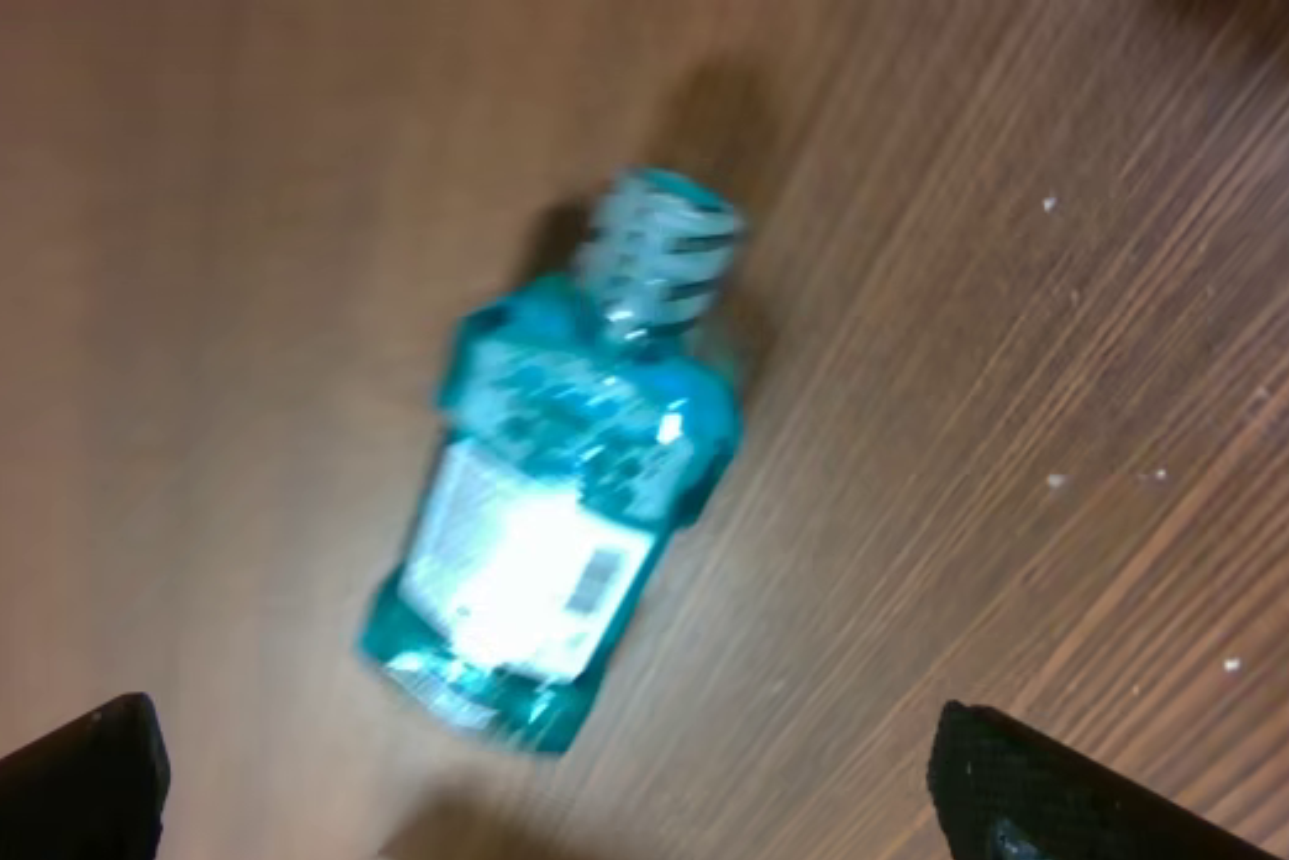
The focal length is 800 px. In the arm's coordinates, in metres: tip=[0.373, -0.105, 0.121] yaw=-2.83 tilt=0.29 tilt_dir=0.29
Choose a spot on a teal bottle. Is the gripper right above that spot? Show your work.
Teal bottle: pixel (588, 443)
Where the gripper would land: (698, 420)
Gap right in the image ~ -0.024 m
Gap up in the image ~ -0.007 m
Image right, in the arm's axes = (cos(yaw), sin(yaw)) = (cos(-2.83), sin(-2.83)) = (-0.952, -0.307)
Image up, in the arm's axes = (-sin(yaw), cos(yaw)) = (0.307, -0.952)
Move = gap right * image right + gap up * image up = -0.024 * (-0.952, -0.307) + (-0.007) * (0.307, -0.952) = (0.021, 0.014) m
Target = tip + move = (0.373, -0.105) + (0.021, 0.014) = (0.394, -0.091) m
Length of the move = sqrt(0.021**2 + 0.014**2) = 0.025 m
Lined up (within 0.02 m)? 0.025 >= 0.02, so no
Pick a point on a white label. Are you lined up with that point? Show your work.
White label: pixel (522, 567)
Where the gripper would land: (698, 420)
Gap right in the image ~ -0.042 m
Gap up in the image ~ -0.044 m
Image right, in the arm's axes = (cos(yaw), sin(yaw)) = (cos(-2.83), sin(-2.83)) = (-0.952, -0.307)
Image up, in the arm's axes = (-sin(yaw), cos(yaw)) = (0.307, -0.952)
Move = gap right * image right + gap up * image up = -0.042 * (-0.952, -0.307) + (-0.044) * (0.307, -0.952) = (0.026, 0.055) m
Target = tip + move = (0.373, -0.105) + (0.026, 0.055) = (0.399, -0.050) m
Length of the move = sqrt(0.026**2 + 0.055**2) = 0.061 m
Lined up (within 0.02 m)? 0.061 >= 0.02, so no
